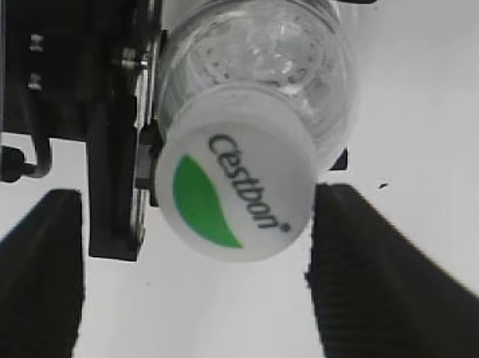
<question>Determine the physical width of the white cap @ [236, 162]. No need to be exact. Tell me briefly.</question>
<answer>The white cap @ [236, 162]: about 30 millimeters.</answer>
